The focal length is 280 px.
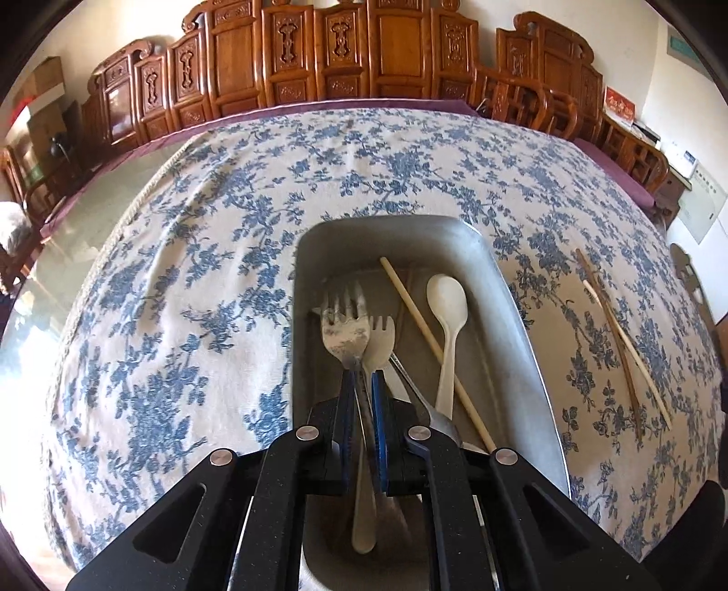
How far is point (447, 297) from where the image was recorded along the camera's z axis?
7.47 inches

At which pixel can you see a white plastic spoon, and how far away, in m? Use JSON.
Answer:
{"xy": [448, 303], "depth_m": 0.187}

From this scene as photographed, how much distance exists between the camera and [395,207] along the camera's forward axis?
27.4 cm

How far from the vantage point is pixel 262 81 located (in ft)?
2.726

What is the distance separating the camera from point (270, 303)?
207 millimetres

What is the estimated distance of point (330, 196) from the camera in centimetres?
28.6

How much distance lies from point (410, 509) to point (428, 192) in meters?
0.298

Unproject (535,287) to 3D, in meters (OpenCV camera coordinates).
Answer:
(0.154, -0.020, 0.216)

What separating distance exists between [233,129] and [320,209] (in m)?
0.398

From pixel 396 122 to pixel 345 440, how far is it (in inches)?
21.05

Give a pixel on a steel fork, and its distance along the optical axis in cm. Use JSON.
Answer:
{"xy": [344, 330], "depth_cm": 16.3}

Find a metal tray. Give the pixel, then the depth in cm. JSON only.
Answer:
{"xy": [486, 291], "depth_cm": 17.2}

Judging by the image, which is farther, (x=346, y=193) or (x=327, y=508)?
(x=346, y=193)

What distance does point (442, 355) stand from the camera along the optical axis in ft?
0.571

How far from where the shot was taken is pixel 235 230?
257 millimetres

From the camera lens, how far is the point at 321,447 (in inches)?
2.98

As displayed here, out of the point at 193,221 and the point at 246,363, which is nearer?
the point at 246,363

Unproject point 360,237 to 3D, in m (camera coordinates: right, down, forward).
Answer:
(-0.002, -0.050, 0.192)

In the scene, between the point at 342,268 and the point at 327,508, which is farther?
the point at 342,268

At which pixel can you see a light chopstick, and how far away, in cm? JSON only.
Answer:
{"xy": [428, 337], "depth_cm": 18.1}

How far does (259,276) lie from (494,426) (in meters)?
0.211
